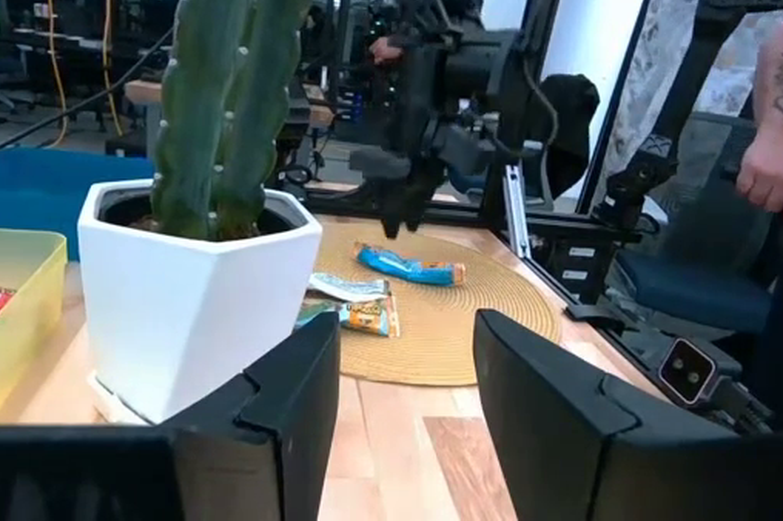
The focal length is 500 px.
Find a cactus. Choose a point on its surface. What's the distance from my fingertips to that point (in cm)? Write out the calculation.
Where the fingertips would meet: at (412, 334), depth ≈ 11.0 cm
Cactus: at (244, 3), depth ≈ 24.4 cm
Ahead = object depth - fingertip depth = 24.4 - 11.0 = 13.4 cm
Right of the fingertips ≈ -7.0 cm
Down from the fingertips ≈ -13.9 cm
Total distance = √(ahead² + right² + down²) = √(13.4² + (-7.0)² + (-13.9)²) = 20.5 cm
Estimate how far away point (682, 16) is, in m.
2.582
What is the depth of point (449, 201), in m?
0.865
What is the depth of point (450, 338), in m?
0.492
